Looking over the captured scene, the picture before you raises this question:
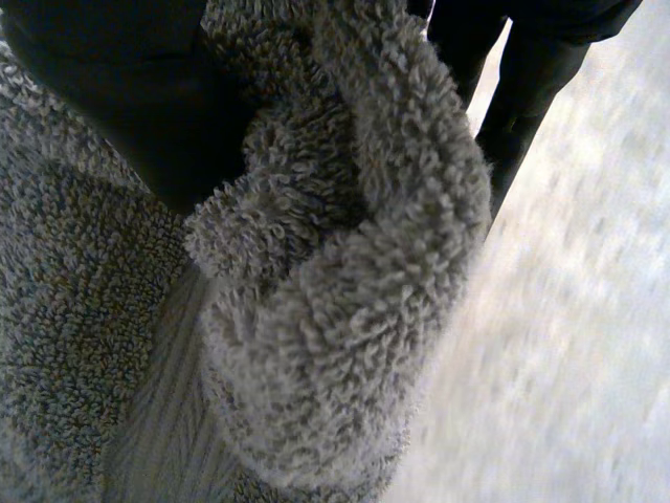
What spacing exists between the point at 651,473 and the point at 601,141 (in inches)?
19.62

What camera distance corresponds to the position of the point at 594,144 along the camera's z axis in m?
0.68

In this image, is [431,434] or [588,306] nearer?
[431,434]

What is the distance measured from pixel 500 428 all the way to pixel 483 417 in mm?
27

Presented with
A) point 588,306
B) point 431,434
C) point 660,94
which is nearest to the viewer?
point 431,434

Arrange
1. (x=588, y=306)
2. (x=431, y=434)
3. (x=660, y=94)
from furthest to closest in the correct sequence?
1. (x=660, y=94)
2. (x=588, y=306)
3. (x=431, y=434)

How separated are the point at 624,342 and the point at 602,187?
24.4 cm

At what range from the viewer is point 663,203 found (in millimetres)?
679

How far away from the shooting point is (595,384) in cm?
56.5

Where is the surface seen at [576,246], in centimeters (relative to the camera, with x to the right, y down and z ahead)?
(36.8, -0.2, 61.6)

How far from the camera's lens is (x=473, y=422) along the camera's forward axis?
0.51 meters

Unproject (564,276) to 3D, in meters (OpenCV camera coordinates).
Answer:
(0.340, 0.041, 0.597)

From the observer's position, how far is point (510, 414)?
1.723 ft

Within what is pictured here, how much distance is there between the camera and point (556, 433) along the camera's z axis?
0.53 metres

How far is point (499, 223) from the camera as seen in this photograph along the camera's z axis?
593 mm

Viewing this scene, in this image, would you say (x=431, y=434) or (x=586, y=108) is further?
(x=586, y=108)

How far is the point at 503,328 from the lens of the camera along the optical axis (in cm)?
55.2

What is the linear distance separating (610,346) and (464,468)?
0.29 metres

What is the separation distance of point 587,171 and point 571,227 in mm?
112

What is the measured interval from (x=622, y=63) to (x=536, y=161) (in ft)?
1.02

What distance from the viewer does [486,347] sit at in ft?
1.77

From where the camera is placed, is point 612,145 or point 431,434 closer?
point 431,434

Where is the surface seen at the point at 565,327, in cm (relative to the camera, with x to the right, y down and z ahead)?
(33.0, 11.2, 57.6)
